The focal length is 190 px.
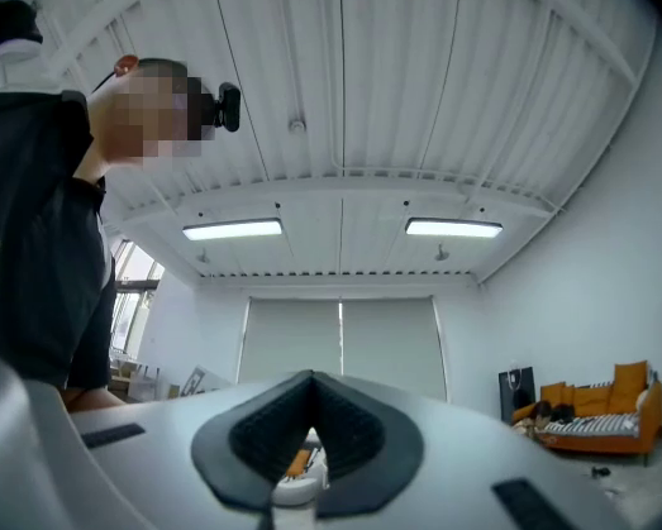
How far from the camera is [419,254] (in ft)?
9.200

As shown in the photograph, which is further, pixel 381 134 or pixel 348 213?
pixel 348 213

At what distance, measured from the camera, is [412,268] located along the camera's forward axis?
3170 millimetres

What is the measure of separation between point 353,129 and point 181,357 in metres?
4.190

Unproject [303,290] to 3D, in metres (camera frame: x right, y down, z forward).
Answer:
(-0.503, 0.456, 3.393)

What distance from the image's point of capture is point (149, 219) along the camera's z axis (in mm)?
1710

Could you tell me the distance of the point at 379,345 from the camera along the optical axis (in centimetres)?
294.5

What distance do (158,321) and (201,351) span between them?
53.00 inches

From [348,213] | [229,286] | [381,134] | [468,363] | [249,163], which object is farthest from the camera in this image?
[229,286]

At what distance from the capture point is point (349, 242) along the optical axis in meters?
2.579

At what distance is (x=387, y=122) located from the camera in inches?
50.64

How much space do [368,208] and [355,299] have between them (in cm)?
180.6

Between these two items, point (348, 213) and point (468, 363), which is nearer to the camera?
point (348, 213)

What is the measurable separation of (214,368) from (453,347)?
13.401ft

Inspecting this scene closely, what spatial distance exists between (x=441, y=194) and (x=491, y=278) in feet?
8.097

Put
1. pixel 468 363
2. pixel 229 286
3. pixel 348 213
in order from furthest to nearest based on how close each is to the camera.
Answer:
1. pixel 229 286
2. pixel 468 363
3. pixel 348 213

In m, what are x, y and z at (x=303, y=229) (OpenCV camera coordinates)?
(-0.346, -0.446, 2.364)

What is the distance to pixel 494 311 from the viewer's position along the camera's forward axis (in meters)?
2.795

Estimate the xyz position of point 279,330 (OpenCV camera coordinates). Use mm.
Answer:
(-896, 1139, 3113)

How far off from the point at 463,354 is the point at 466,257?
1.626m

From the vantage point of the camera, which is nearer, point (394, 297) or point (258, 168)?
point (258, 168)

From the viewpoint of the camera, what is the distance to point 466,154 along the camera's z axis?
1439mm

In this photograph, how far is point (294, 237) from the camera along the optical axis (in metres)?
2.492
